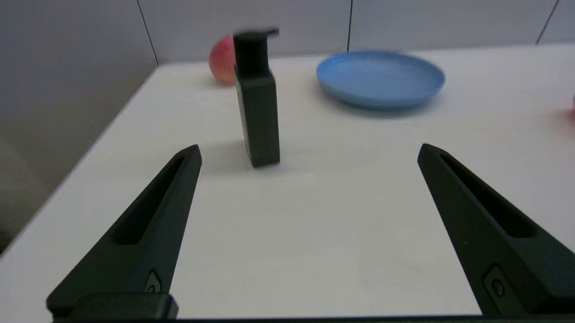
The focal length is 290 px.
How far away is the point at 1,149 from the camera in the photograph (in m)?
0.739

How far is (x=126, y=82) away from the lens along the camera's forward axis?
2.079ft

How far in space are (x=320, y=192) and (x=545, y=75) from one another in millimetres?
488

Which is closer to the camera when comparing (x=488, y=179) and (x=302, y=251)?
(x=302, y=251)

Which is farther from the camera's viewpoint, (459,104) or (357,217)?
(459,104)

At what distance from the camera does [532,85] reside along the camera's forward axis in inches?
18.44

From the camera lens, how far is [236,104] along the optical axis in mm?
451

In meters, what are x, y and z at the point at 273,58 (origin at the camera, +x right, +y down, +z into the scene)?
(-0.038, -0.226, 0.608)

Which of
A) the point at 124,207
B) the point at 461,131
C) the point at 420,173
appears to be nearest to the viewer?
the point at 124,207

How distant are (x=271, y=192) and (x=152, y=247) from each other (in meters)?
0.225

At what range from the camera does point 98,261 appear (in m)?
0.068

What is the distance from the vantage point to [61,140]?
726 millimetres

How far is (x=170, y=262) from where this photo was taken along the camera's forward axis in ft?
0.282

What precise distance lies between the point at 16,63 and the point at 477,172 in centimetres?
84.9

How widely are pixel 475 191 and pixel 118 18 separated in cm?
66.6

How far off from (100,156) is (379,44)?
0.546 m

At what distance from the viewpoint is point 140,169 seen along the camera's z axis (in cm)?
33.6

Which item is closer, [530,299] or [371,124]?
[530,299]

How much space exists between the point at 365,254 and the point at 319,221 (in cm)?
5.1

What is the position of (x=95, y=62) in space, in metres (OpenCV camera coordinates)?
(-0.412, -0.216, 0.601)

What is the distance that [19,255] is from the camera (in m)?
0.251

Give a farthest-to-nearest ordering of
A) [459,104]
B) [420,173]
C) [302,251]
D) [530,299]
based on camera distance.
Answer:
[459,104]
[420,173]
[302,251]
[530,299]

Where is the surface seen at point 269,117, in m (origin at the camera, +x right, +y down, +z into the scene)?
(-0.023, -0.048, 0.294)
